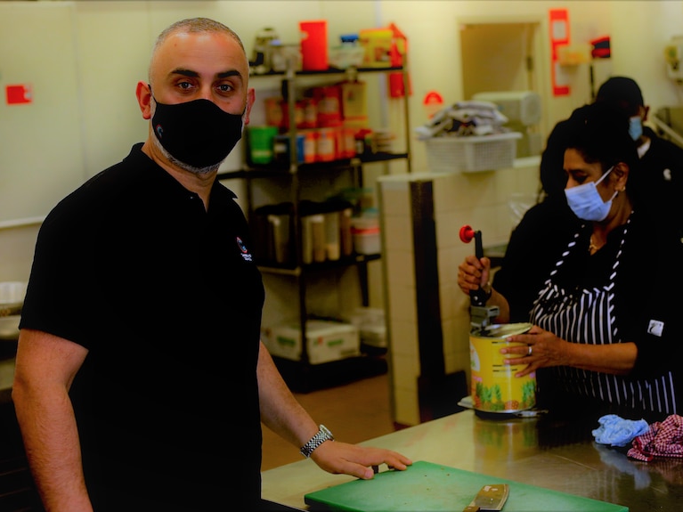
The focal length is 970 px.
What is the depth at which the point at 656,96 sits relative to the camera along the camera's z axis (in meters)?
8.03

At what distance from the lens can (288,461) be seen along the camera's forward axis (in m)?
4.64

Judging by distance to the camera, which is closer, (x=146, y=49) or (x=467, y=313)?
(x=467, y=313)

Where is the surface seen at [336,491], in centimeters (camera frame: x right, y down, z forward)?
(-1, 44, 181)

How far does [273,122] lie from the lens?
6.22 meters

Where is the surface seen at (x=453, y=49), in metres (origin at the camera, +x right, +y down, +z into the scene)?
(0.81, -1.49, 6.98)

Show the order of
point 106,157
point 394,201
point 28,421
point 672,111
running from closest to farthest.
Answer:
1. point 28,421
2. point 394,201
3. point 106,157
4. point 672,111

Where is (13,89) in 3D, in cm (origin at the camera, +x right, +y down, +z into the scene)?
(-173, -88, 508)

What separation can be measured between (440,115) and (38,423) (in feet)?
12.2

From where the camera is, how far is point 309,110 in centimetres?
618

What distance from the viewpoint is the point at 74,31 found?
530cm

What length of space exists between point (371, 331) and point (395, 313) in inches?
65.2

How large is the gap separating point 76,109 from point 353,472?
13.0ft

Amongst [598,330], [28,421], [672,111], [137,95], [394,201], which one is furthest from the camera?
[672,111]

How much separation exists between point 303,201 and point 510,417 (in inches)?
163

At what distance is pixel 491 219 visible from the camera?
194 inches

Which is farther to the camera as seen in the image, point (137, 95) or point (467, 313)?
point (467, 313)

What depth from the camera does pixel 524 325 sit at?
2.19 m

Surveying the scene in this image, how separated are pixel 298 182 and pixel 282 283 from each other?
2.24ft

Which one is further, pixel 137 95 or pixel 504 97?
pixel 504 97

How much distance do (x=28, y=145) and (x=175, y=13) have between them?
129cm

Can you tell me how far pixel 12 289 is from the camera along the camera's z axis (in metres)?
3.68

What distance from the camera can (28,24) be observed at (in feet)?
16.7
